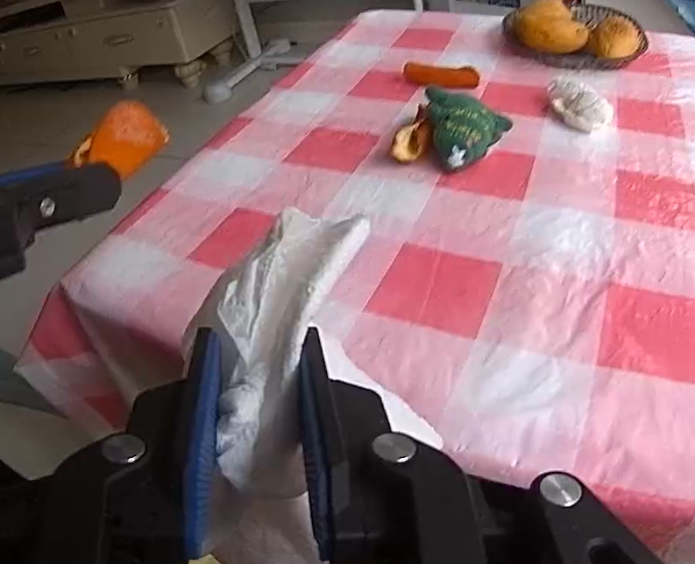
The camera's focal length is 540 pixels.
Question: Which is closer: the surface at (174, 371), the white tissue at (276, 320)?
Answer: The white tissue at (276, 320)

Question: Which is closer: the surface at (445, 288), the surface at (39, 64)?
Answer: The surface at (445, 288)

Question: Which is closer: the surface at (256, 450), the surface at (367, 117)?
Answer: The surface at (256, 450)

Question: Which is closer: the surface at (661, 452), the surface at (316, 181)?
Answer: The surface at (661, 452)

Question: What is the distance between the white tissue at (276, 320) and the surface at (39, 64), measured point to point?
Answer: About 90.6 inches

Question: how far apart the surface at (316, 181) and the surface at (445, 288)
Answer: About 5.0 inches

